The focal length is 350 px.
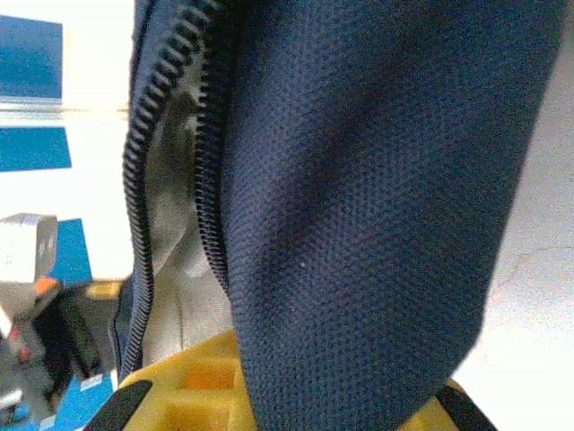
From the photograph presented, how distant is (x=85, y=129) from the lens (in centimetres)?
78.9

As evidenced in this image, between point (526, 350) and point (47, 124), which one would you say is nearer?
point (526, 350)

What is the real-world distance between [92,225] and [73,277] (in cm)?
11.2

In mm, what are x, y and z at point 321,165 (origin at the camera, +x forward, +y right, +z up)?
(56, 6, 8)

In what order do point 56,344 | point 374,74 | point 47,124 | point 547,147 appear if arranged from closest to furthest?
point 374,74 < point 547,147 < point 56,344 < point 47,124

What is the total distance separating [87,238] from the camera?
0.75 metres

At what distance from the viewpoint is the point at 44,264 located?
0.24m

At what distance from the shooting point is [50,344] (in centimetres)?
22.4

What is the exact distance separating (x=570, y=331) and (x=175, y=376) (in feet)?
0.58

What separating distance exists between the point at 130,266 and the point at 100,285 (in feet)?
1.80

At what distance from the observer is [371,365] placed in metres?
0.05

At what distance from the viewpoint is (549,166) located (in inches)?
6.13

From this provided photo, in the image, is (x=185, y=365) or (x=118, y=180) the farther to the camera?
(x=118, y=180)

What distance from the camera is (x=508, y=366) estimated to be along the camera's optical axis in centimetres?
18.2

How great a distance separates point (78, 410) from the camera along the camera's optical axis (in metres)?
0.67

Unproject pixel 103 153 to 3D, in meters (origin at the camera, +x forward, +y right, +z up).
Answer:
(0.799, -0.415, 0.142)

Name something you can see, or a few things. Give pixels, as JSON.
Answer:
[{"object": "open zipper teeth", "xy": [143, 180]}]

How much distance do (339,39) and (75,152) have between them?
86.5 cm
